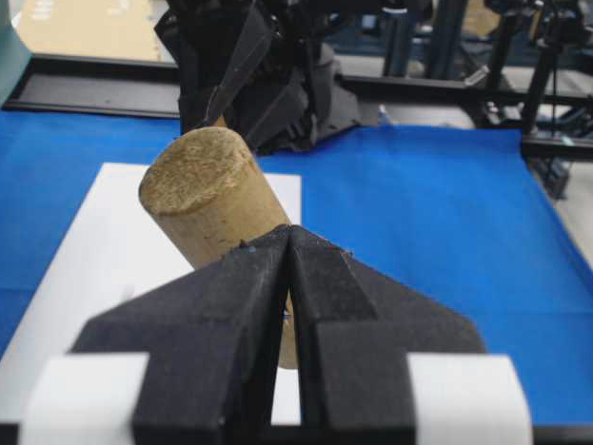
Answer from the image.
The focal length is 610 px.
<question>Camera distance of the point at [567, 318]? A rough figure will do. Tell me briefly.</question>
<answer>53 cm or so.</answer>
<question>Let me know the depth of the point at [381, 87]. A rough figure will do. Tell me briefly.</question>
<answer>Estimated at 88 cm.</answer>
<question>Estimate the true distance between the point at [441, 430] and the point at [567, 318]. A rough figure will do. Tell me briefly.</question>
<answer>I'd say 51 cm.</answer>
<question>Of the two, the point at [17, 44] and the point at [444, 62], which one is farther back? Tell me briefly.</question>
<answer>The point at [444, 62], I'd say.</answer>
